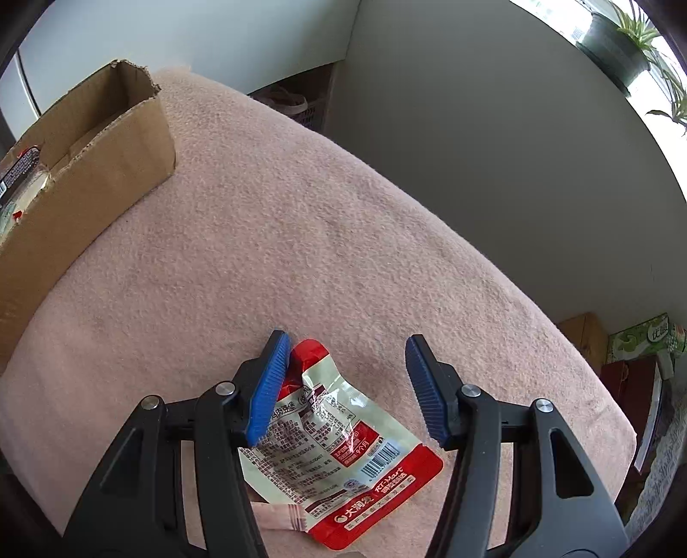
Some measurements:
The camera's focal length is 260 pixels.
From the viewpoint, the point at (212, 140) is farther than the point at (416, 413) by approximately 43 mm.
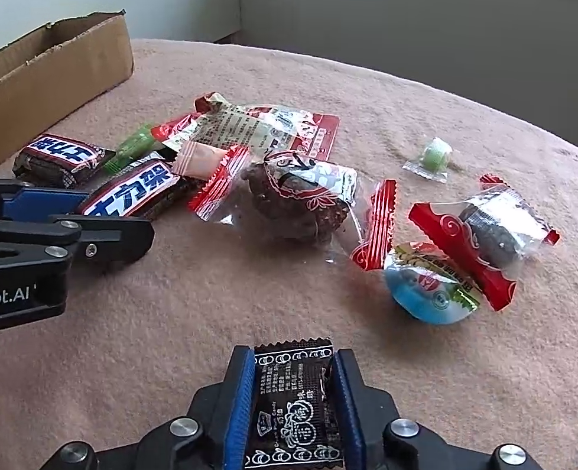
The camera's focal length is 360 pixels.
From the viewpoint, the point at (143, 113) is farther than the point at (351, 251) by approximately 90 mm.
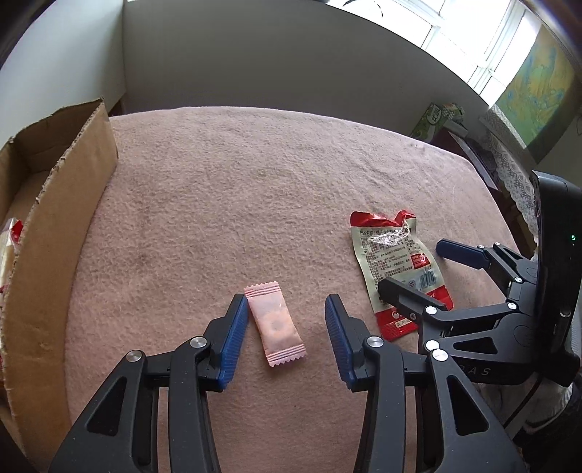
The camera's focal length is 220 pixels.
From the viewpoint, the point at (299, 164) is farther than the point at (361, 408) by approximately 93 mm.
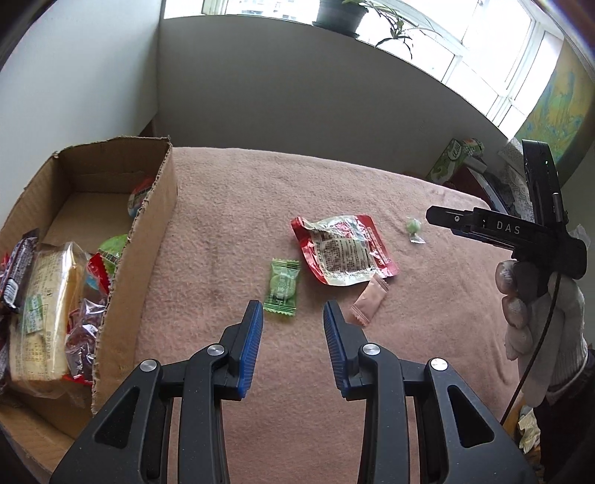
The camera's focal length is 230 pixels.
From the viewpoint, the point at (352, 198) is farther than the point at (212, 386) by approximately 205 mm.
